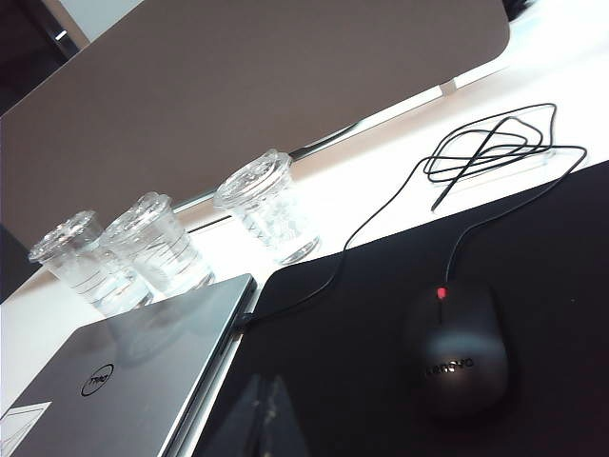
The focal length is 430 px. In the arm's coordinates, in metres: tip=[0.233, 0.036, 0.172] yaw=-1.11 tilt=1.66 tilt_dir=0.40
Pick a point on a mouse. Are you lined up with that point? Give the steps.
Mouse: pixel (457, 347)
Going straight down, the gripper lands: below the picture
Offset right in the picture ~ 0.035 m
Offset up in the picture ~ 0.121 m
Picture right, in the arm's axes = (cos(yaw), sin(yaw)) = (cos(-1.11), sin(-1.11)) = (0.445, -0.896)
Picture up, in the arm's axes = (-sin(yaw), cos(yaw)) = (0.896, 0.445)
Move = offset right * picture right + offset up * picture up = 0.035 * (0.445, -0.896) + 0.121 * (0.896, 0.445) = (0.124, 0.022) m
New position = tip + move = (0.233, 0.036) + (0.124, 0.022) = (0.357, 0.058) m
Length of the move = sqrt(0.124**2 + 0.022**2) = 0.126 m
Lined up (within 0.02 m)? 0.126 >= 0.02, so no
